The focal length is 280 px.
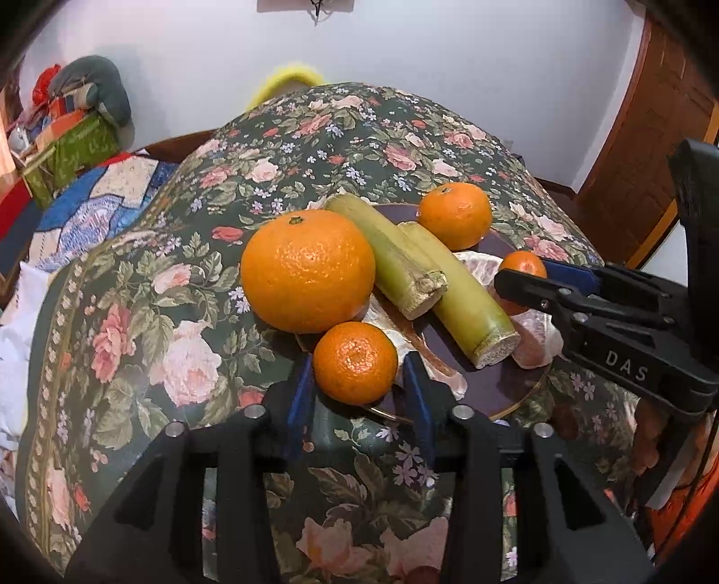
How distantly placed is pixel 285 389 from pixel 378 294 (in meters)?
0.09

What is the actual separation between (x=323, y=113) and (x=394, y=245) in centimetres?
36.2

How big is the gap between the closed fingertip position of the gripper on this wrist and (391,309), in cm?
4.0

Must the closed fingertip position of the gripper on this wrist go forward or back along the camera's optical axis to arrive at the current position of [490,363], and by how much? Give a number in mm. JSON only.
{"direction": "forward", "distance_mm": 21}

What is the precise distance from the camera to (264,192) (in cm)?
28.9

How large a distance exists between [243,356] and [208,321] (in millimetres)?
33

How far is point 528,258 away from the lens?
5.82 inches

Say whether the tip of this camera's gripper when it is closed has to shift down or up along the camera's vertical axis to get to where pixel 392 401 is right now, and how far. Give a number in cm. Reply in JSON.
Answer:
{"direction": "down", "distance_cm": 2.0}

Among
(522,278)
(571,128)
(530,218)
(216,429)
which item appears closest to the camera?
(216,429)

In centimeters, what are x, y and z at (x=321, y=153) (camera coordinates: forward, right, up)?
(31.4, -4.9, 17.0)

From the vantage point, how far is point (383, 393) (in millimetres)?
114

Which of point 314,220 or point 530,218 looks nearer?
point 314,220

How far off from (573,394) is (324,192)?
289mm

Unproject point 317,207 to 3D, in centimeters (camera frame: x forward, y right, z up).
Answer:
(25.6, -4.2, 7.9)

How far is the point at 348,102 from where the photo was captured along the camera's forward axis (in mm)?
386

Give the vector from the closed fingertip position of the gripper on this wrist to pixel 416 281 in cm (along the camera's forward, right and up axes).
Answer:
(0.2, 2.7, 3.9)

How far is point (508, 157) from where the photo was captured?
1.436 ft

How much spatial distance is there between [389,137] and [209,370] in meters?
0.37

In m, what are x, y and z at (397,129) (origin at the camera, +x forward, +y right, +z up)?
(0.379, 0.058, 0.251)

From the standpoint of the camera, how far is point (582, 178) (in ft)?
4.98

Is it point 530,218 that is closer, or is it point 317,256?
point 317,256

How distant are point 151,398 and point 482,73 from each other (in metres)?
1.67

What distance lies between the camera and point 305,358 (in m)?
0.11

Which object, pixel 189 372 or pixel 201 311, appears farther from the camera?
pixel 201 311

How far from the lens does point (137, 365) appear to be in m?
0.11

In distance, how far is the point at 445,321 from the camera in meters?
0.16

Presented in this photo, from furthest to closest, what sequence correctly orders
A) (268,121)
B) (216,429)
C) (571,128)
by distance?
(571,128)
(268,121)
(216,429)
